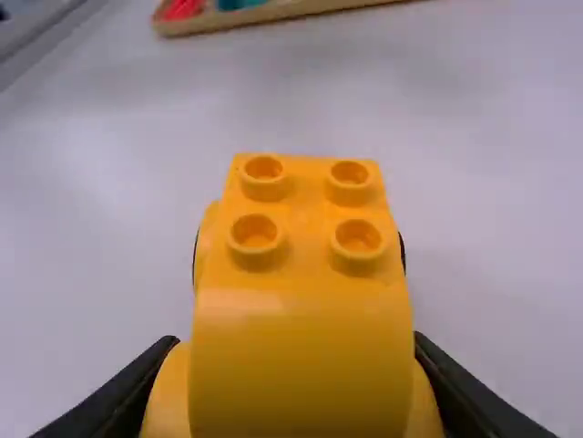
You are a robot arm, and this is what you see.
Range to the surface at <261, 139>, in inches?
~8.4 in

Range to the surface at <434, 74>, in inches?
~9.4 in

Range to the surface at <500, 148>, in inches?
~7.0 in

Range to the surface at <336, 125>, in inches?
~8.3 in

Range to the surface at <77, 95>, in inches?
~11.8 in

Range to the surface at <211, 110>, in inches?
~9.7 in

